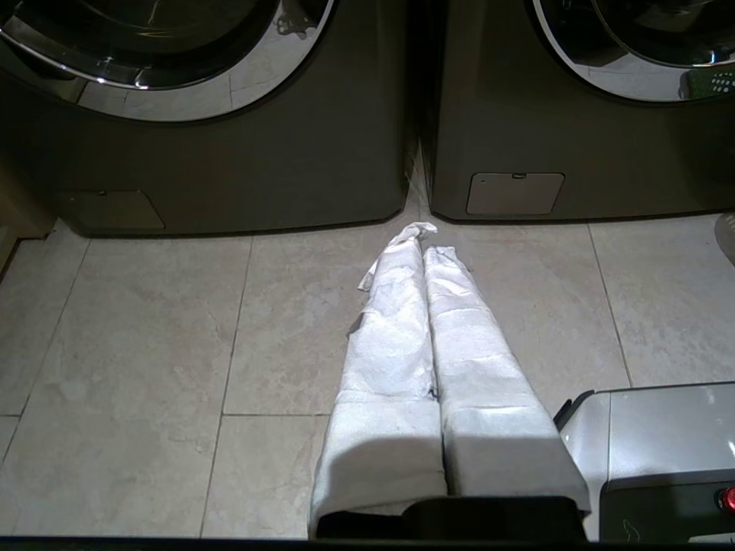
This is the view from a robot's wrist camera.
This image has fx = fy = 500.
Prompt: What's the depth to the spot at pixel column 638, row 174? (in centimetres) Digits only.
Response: 87.8

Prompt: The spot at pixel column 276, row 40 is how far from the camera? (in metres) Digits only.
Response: 0.656

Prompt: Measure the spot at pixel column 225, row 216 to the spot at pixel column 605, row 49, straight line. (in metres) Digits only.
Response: 0.694

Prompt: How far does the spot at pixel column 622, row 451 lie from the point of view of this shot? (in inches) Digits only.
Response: 20.3

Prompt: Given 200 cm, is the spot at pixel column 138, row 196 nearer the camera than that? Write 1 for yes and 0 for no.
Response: 1

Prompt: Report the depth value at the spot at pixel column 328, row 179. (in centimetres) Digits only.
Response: 89.4

